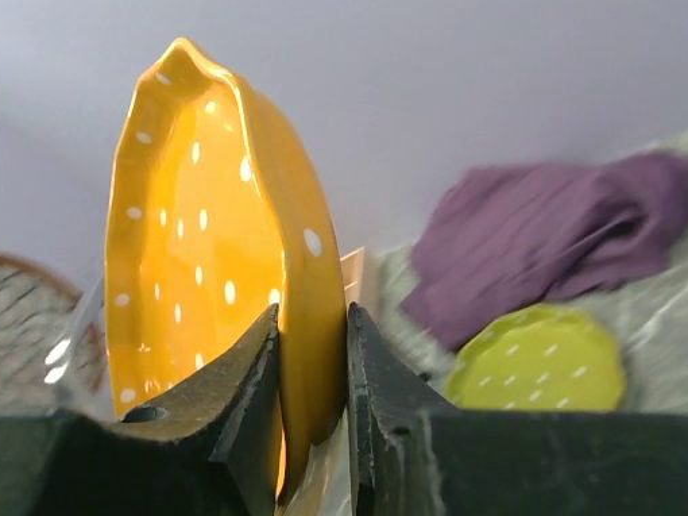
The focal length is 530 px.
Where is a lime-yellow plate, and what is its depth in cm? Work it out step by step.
Location: (545, 357)
Endpoints: (457, 357), (618, 357)
Size in the image = 618 - 457 = 161 px
True size ≈ 17.7 cm
Distance = focal length · true size / size in the image = 530 · 17.7 / 161 = 58.3 cm
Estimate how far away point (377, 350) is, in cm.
10.8
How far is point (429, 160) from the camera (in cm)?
78.0
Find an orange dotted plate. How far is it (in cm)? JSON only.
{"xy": [219, 230], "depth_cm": 19.8}
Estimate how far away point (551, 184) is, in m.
0.68
